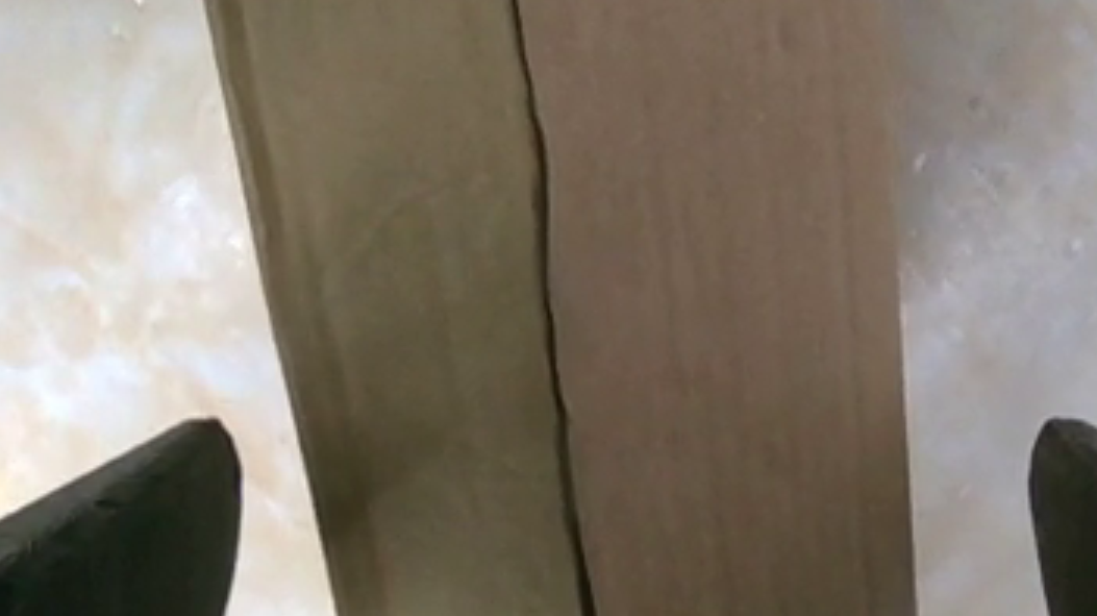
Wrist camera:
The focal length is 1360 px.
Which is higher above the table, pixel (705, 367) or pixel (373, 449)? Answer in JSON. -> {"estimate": "pixel (705, 367)"}
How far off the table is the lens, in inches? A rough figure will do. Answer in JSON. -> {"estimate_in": 8}
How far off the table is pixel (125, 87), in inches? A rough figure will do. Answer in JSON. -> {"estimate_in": 0}
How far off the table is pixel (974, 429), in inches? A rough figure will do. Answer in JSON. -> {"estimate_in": 0}
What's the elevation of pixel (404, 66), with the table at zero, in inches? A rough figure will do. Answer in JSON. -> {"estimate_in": 4}
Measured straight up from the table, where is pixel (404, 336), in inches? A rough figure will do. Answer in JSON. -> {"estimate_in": 4}
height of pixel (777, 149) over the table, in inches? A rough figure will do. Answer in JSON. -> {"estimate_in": 4}
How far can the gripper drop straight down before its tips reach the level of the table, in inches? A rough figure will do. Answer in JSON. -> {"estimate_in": 3}
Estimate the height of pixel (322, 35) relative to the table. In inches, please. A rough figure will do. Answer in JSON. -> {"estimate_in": 4}
